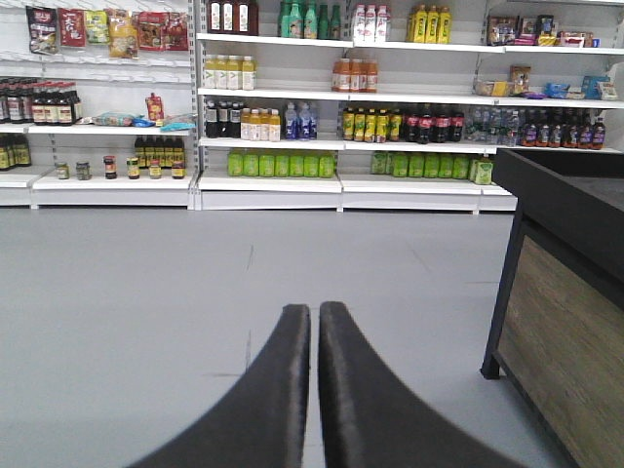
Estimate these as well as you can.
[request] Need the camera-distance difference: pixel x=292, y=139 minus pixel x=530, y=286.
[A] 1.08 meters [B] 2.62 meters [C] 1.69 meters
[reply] [C] 1.69 meters
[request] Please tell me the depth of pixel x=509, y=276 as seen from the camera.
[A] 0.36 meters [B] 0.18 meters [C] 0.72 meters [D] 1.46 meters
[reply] [D] 1.46 meters
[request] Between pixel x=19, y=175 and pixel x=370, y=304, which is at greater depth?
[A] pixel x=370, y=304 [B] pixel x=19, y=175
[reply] [B] pixel x=19, y=175
